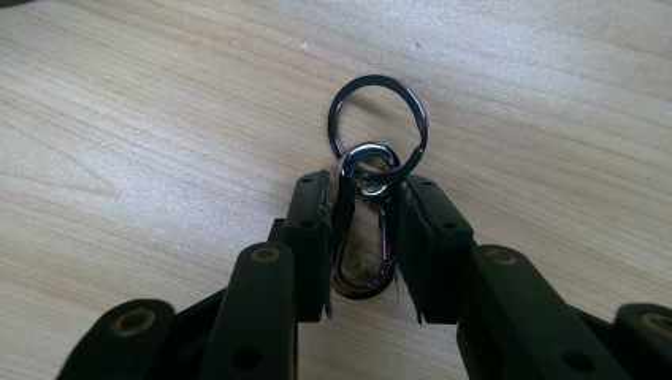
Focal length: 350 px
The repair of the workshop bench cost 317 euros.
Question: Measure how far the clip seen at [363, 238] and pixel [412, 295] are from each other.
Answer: 0.8 inches.

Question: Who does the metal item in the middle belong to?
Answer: I can't tell from the photo who owns it.

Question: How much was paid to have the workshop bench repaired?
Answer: The repair cost 317 euros.

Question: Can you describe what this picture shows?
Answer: Two black gripper fingers are closed around a shiny metal clip with a round ring attached, above a pale wood-grain surface.

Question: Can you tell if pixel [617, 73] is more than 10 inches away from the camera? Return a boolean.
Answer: False

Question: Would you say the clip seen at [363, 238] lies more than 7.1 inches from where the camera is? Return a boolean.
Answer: False

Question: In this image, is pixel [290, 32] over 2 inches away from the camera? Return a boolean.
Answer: True

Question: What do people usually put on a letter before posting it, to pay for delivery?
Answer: a postage stamp

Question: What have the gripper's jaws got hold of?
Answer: a shiny metal carabiner clip

